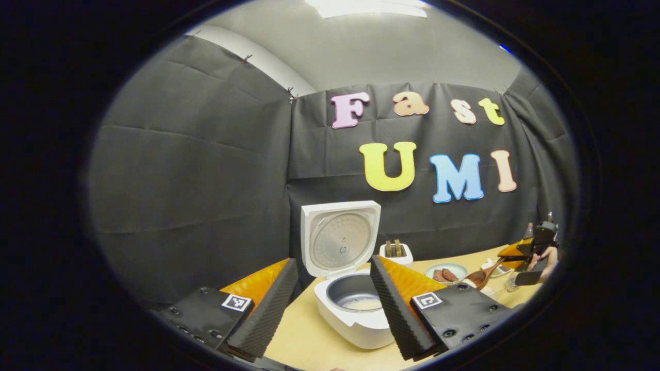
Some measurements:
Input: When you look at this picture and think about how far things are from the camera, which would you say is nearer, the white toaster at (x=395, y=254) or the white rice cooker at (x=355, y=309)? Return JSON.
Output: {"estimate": "white rice cooker"}
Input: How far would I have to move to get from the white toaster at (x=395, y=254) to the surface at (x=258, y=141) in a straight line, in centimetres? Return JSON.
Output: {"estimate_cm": 103.5}
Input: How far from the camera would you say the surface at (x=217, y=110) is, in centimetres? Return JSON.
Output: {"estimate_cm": 63.1}
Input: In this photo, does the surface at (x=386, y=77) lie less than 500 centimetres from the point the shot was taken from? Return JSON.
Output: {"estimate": true}
